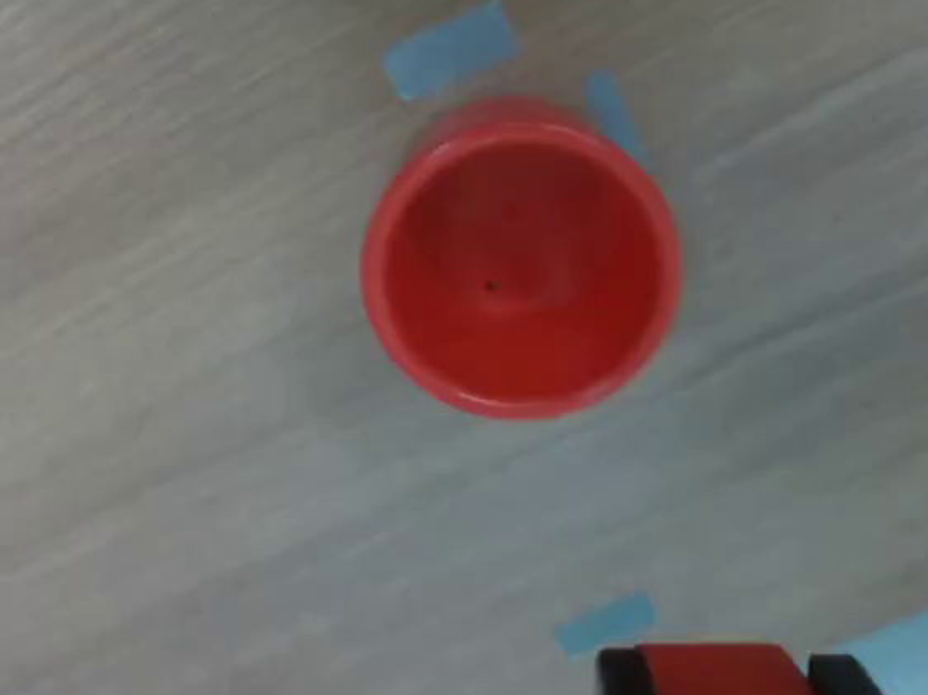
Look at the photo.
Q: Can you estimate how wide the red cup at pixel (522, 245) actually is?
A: 9.7 centimeters.
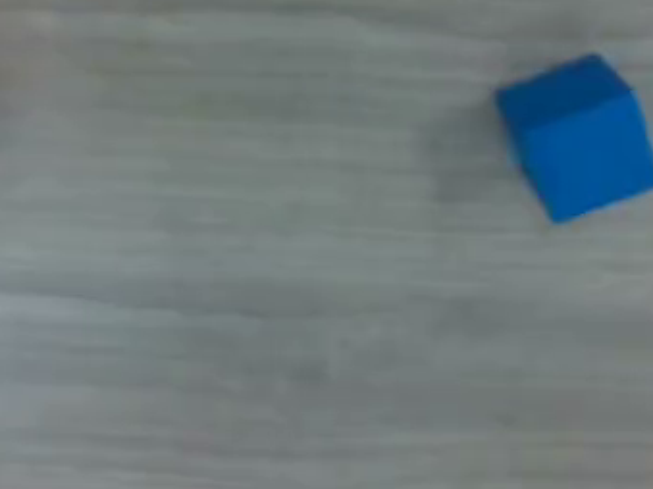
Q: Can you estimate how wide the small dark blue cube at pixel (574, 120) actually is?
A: 2.8 centimeters.
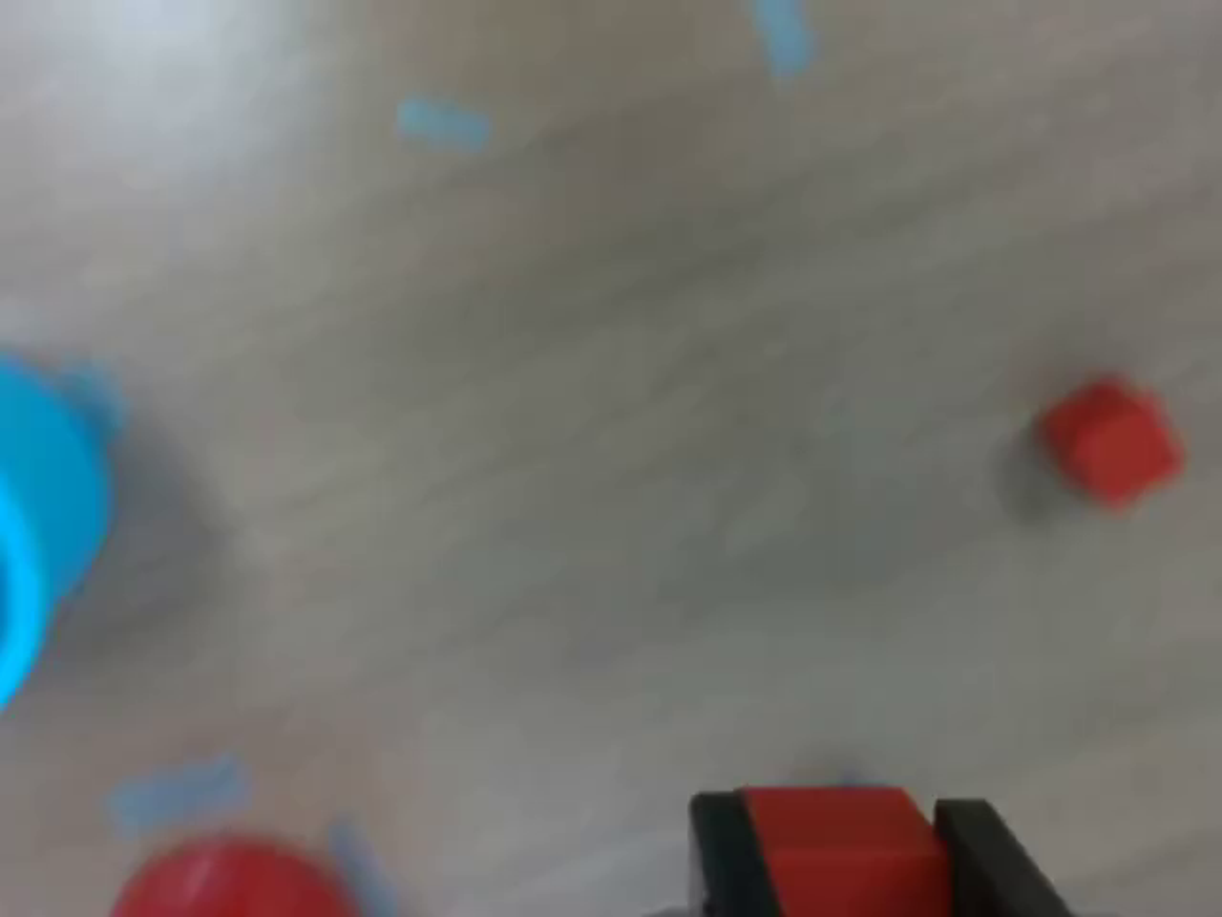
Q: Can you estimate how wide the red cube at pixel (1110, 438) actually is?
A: 3.1 centimeters.
